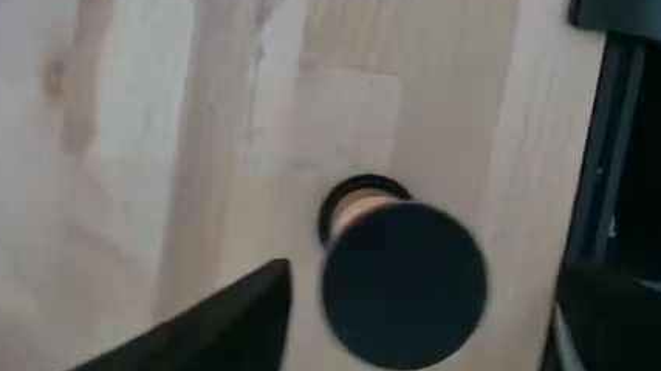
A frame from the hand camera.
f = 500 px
<question>the black frame rail at (606, 136) vs the black round disc at (404, 289), which is further away</question>
<answer>the black frame rail</answer>
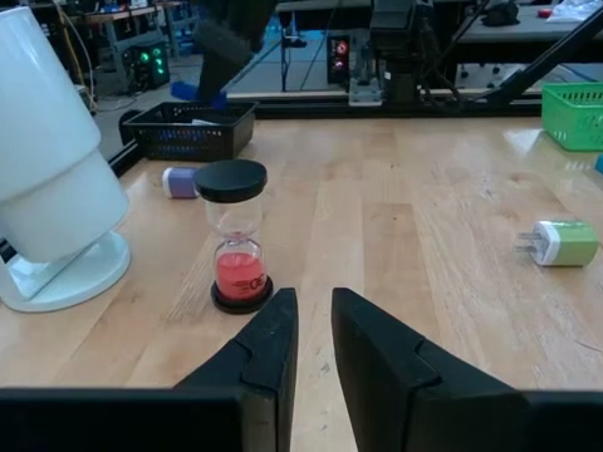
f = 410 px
<question>the green-and-white plug at (559, 242) vs the tall white cylinder at (6, 138), which is further away</question>
<answer>the green-and-white plug</answer>
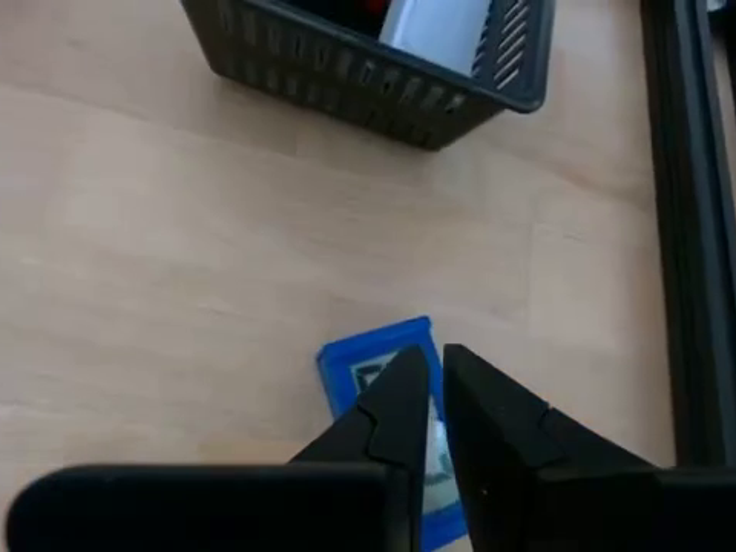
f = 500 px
<question>the surface at (686, 413) vs the surface at (146, 324), which is further away</question>
<answer>the surface at (686, 413)</answer>
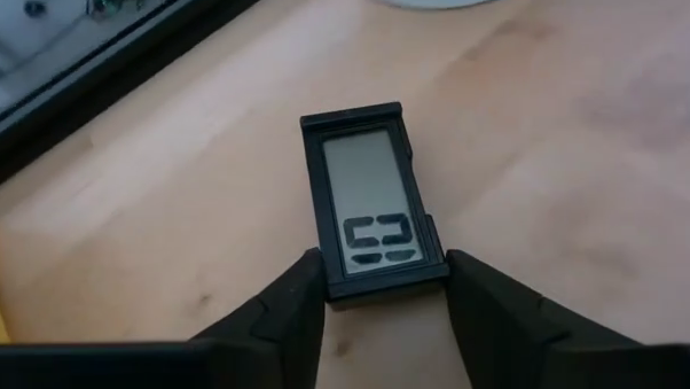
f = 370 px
<question>the surface at (581, 10) vs the grey display at (371, 202), which is further away</question>
<answer>the surface at (581, 10)</answer>
